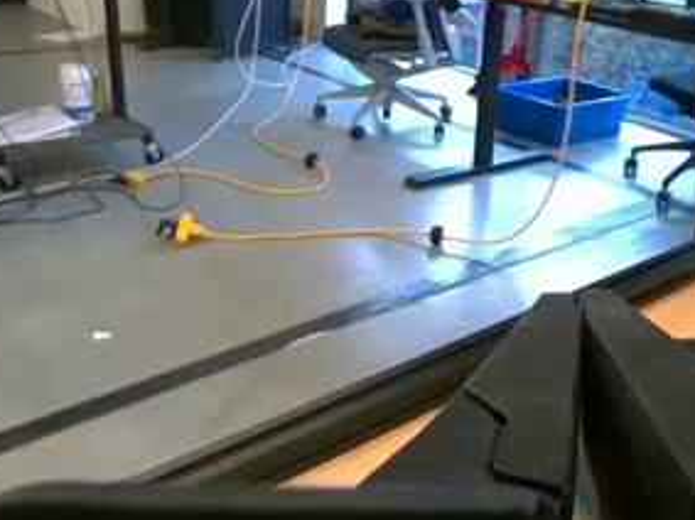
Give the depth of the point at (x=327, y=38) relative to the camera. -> Roughly 3594 millimetres.
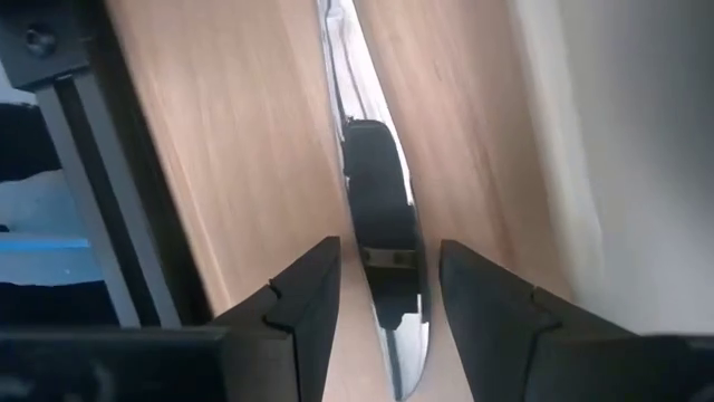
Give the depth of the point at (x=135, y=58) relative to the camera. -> Roughly 108 millimetres.
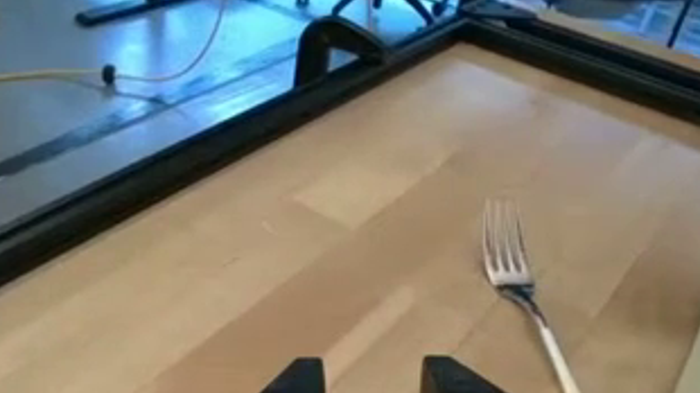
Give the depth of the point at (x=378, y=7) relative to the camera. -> Roughly 3197 millimetres.
